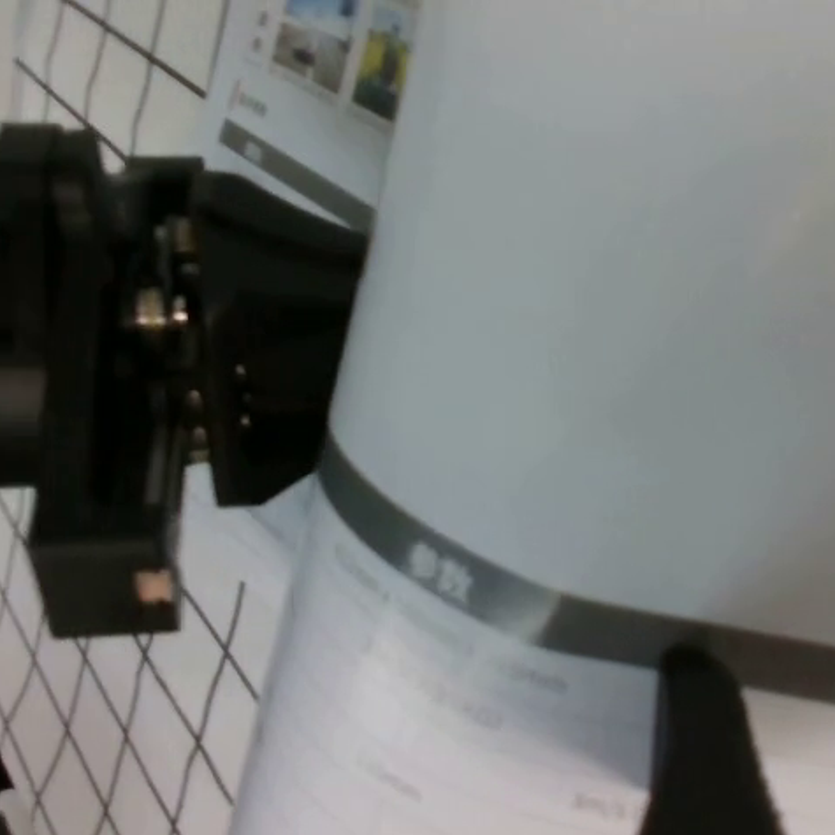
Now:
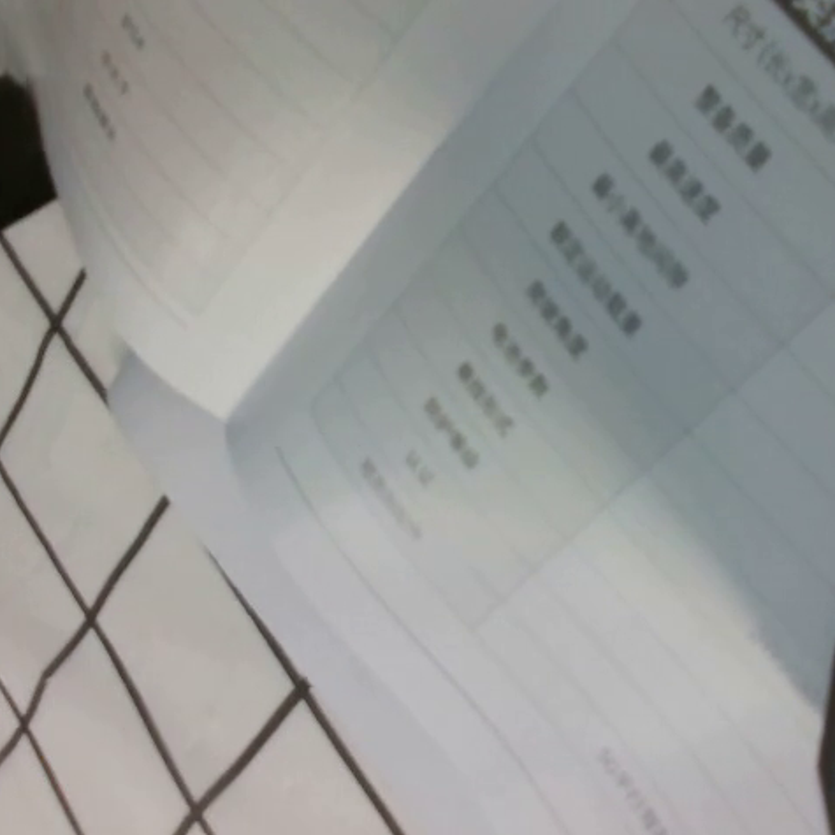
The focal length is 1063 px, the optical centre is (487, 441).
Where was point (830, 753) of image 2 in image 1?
on the gripper
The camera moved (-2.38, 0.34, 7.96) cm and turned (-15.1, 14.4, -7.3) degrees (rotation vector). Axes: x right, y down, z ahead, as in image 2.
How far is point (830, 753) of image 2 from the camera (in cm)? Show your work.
Same point in image 1: it moves with the camera, so can't triangulate
Depth by eye ≈ 11.7 cm
